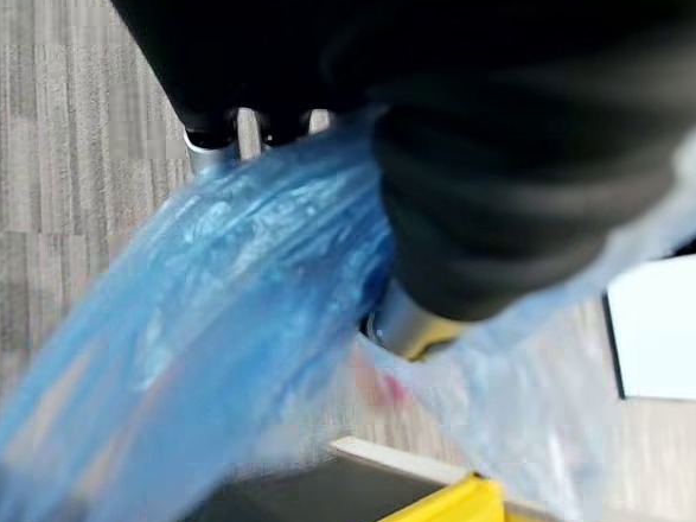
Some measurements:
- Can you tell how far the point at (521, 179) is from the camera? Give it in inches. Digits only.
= 1.8
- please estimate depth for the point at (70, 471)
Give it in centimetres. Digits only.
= 12.2
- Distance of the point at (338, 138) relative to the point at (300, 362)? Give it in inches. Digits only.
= 2.7
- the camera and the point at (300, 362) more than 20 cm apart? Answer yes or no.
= No
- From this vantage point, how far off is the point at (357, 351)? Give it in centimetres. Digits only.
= 11.7
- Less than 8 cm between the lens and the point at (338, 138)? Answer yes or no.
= No
